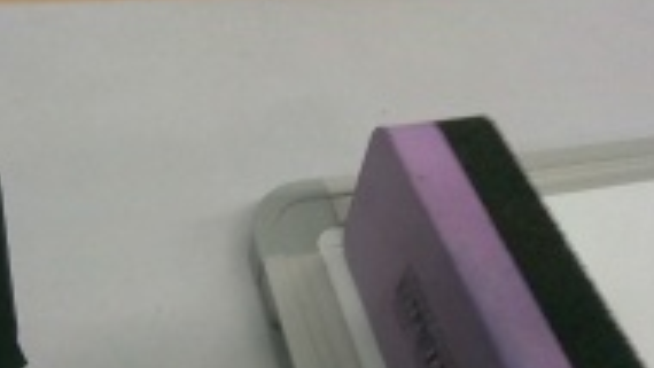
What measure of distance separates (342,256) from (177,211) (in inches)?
2.05

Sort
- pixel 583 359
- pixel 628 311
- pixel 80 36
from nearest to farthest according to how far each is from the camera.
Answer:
pixel 583 359 < pixel 628 311 < pixel 80 36

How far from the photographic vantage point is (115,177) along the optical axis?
8.90 inches

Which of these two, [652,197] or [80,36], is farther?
[80,36]

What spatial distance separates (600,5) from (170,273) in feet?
0.761

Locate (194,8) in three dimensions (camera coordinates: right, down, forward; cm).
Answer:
(-5.2, -6.9, 29.0)

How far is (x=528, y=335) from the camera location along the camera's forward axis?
5.46 inches

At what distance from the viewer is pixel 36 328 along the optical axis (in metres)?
0.189

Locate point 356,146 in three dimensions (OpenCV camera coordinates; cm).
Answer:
(0.9, -1.3, 25.0)

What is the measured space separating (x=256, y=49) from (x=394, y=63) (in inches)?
2.05

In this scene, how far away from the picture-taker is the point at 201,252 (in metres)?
0.212

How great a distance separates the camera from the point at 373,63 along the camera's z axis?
0.282 metres

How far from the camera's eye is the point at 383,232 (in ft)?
0.584

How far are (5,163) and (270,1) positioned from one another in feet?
0.414

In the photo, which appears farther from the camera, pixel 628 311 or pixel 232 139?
pixel 232 139

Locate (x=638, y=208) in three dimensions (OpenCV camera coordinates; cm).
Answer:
(9.7, 0.8, 23.7)

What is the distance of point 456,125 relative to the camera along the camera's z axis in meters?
0.174

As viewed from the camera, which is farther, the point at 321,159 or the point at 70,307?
the point at 321,159

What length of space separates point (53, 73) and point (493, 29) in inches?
6.84

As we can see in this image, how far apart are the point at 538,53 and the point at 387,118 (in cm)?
8.1

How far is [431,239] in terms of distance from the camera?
0.155 meters

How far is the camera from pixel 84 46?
10.41 inches

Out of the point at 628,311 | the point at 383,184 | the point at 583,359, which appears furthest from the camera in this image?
the point at 628,311
